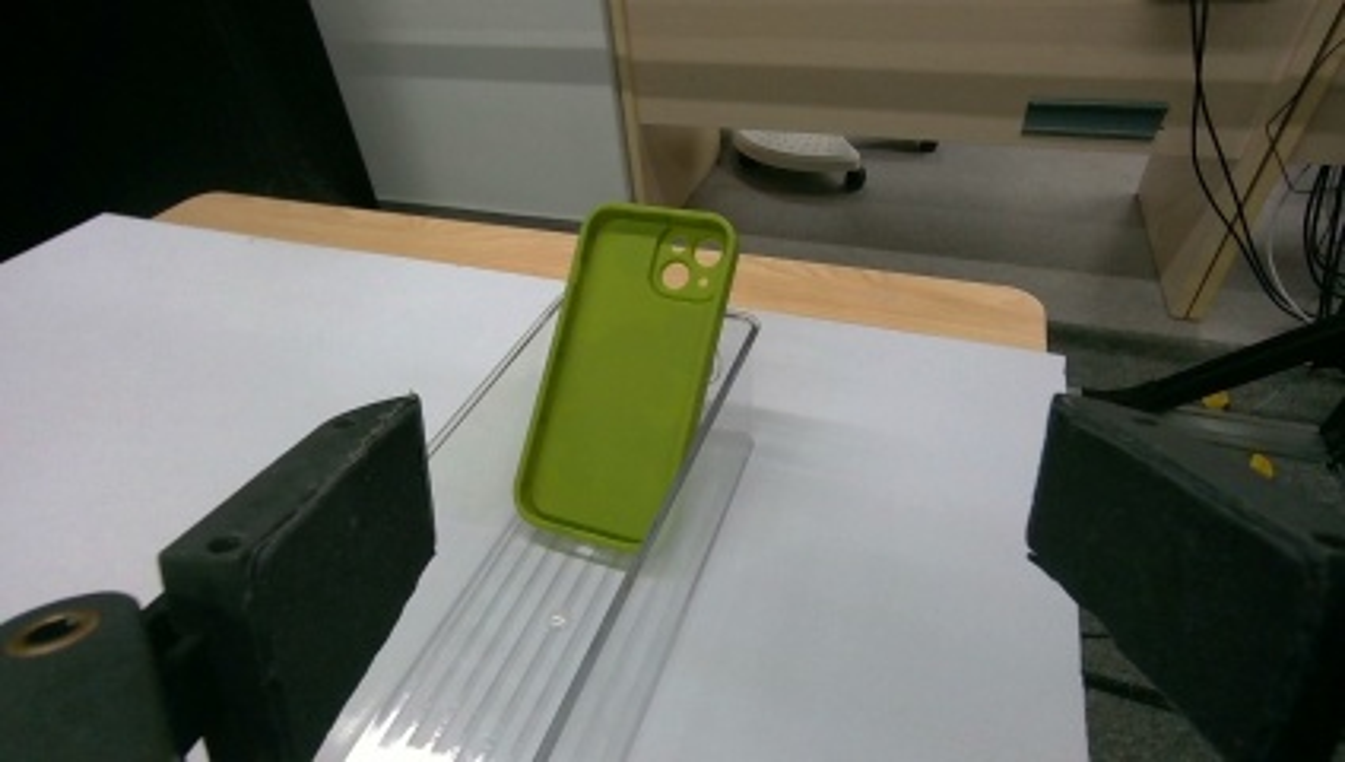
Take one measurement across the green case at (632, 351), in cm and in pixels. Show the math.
Physical size ≈ 15.3 cm
Edge pixels: (584, 537), (669, 212)
Size in the image = √((669 − 584)² + (537 − 212)²) = 336 px
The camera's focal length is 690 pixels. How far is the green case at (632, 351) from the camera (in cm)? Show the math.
Depth = focal length × physical size / size in the image = 690 × 15.3 / 336 = 31.4 cm
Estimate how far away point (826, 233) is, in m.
1.740
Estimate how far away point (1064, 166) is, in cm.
191.9
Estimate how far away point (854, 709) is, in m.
0.242
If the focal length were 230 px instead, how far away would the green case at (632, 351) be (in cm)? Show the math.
Depth = focal length × physical size / size in the image = 230 × 15.3 / 336 = 10.5 cm
